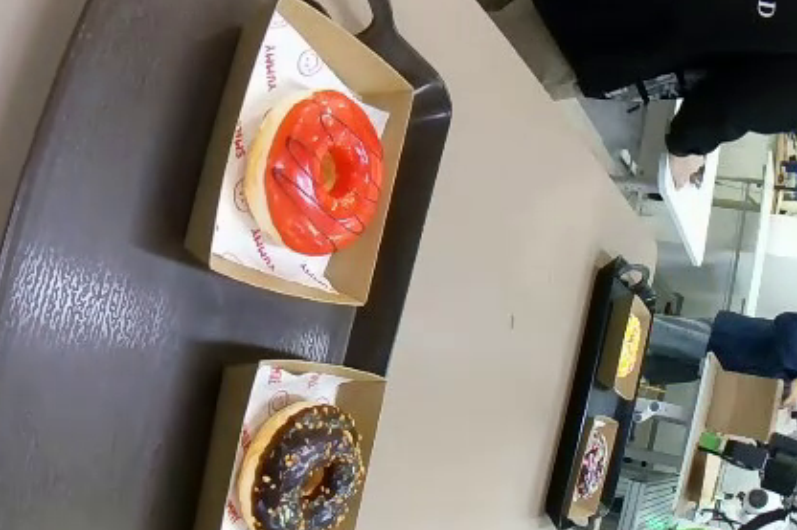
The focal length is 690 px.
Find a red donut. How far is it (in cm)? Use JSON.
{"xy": [315, 169], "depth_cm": 36.0}
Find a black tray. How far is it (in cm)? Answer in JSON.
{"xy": [110, 335], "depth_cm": 30.1}
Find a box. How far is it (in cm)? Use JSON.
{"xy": [225, 240], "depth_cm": 33.7}
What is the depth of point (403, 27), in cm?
47.5
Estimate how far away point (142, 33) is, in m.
0.28
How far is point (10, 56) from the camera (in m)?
0.22
